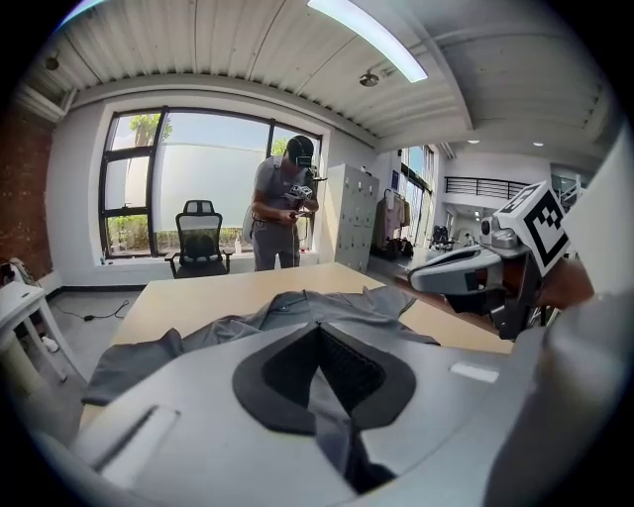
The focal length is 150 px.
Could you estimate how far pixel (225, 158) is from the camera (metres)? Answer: 1.82 metres.
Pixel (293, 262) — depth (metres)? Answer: 1.35 metres.
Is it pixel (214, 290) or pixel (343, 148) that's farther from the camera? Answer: Pixel (343, 148).
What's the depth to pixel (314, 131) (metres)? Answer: 2.26 metres.
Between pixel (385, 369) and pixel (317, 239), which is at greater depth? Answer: Pixel (317, 239).
